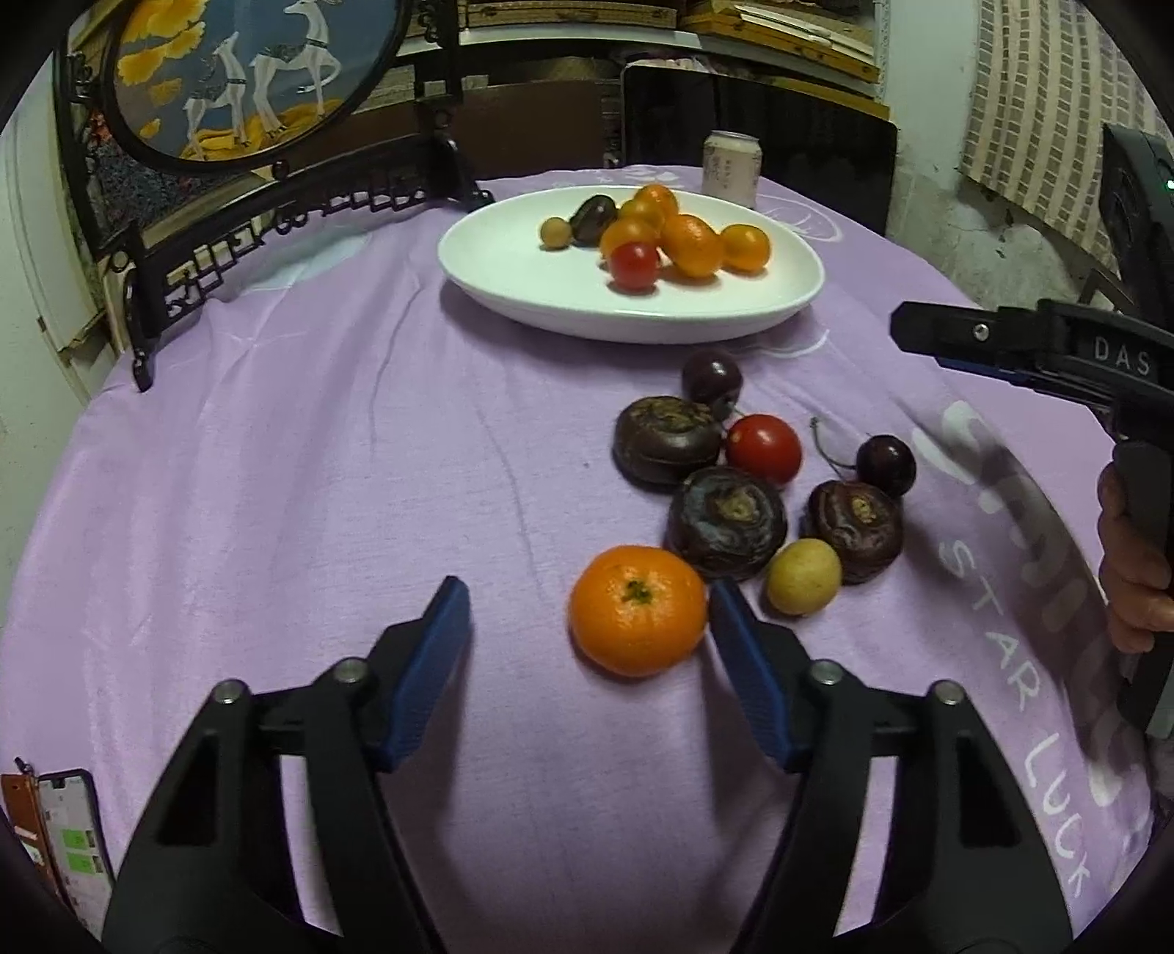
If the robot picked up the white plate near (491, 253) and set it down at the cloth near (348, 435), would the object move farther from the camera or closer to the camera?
closer
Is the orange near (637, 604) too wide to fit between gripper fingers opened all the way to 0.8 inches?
yes
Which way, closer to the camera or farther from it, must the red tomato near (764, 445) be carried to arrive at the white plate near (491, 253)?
farther
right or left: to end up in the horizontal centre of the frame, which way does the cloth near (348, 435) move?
right
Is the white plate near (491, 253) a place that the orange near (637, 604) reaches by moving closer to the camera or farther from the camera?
farther
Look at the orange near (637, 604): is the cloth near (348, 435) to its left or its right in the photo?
left
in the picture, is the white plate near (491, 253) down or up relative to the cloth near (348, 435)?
up
